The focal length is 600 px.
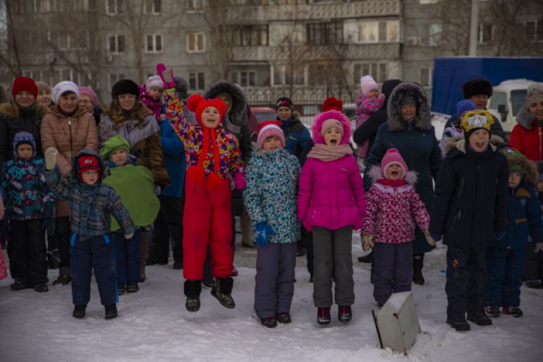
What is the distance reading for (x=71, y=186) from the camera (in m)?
5.33

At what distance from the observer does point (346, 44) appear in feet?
136

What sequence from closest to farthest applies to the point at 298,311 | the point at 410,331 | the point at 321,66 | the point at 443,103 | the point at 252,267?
1. the point at 410,331
2. the point at 298,311
3. the point at 252,267
4. the point at 443,103
5. the point at 321,66

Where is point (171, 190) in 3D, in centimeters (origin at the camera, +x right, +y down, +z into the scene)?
(-116, 11, 700)

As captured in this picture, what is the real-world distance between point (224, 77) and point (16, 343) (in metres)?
32.6

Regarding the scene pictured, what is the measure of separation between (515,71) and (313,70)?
2329 cm

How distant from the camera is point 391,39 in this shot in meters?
42.7

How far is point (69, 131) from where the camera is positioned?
6137mm

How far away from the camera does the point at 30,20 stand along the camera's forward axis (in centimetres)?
3888

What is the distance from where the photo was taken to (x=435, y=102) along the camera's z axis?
68.5ft

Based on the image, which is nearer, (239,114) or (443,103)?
(239,114)

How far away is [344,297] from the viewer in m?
5.40

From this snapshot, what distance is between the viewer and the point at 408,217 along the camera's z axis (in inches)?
219

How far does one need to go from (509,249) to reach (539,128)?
170 cm

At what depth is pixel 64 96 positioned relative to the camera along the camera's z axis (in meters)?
6.12

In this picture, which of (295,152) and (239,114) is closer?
(239,114)

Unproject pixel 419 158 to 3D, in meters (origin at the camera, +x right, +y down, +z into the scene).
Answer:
(1.52, -0.23, 6.19)

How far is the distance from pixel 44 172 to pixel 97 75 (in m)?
40.9

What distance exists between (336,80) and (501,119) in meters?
24.9

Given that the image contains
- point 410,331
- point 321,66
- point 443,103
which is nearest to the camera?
point 410,331

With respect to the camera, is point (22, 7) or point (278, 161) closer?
point (278, 161)

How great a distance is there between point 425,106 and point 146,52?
141ft

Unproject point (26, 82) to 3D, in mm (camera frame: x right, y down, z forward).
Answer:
(-2569, -1036, 6297)
